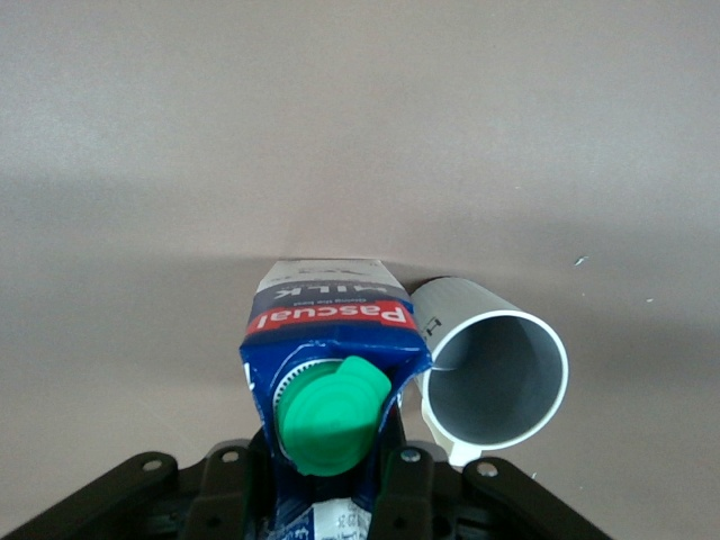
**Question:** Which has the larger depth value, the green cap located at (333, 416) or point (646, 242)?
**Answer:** point (646, 242)

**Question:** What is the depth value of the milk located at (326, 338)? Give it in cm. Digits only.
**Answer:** 13.0

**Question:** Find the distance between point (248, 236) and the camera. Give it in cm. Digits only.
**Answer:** 29.8

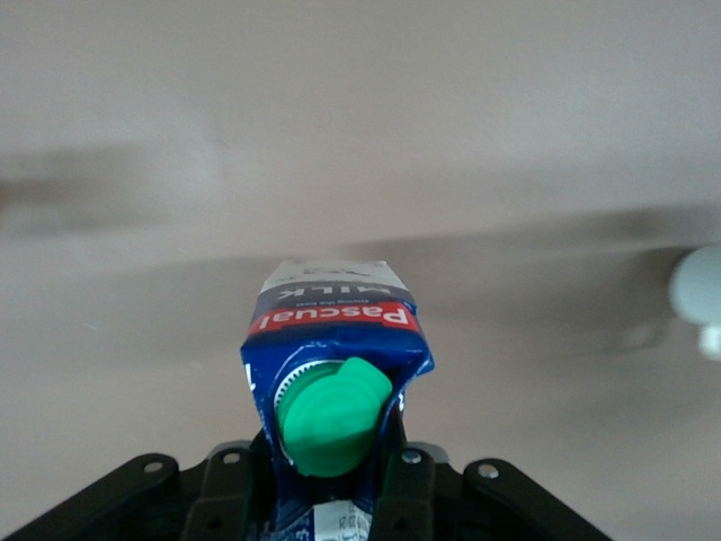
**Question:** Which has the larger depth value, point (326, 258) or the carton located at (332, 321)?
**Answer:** point (326, 258)

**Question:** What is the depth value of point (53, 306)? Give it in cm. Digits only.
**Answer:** 42.2

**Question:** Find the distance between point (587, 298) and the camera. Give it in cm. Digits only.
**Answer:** 44.5

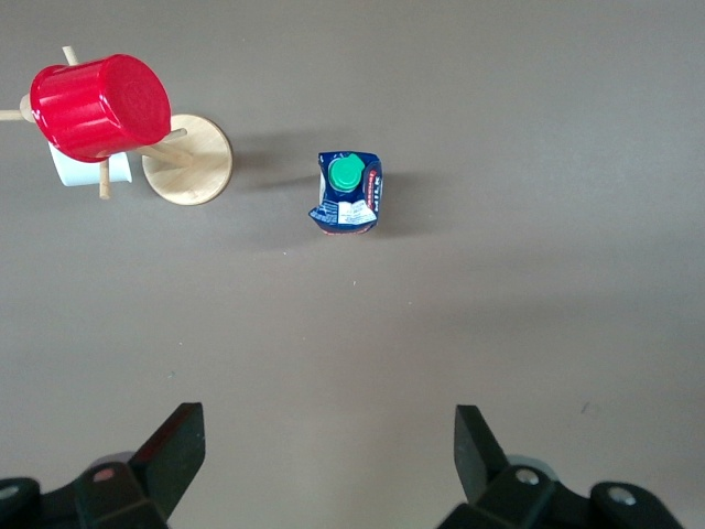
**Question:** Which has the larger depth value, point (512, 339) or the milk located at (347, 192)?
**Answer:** point (512, 339)

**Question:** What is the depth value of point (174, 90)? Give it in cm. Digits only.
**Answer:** 59.0

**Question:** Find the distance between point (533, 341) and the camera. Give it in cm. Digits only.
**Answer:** 62.6

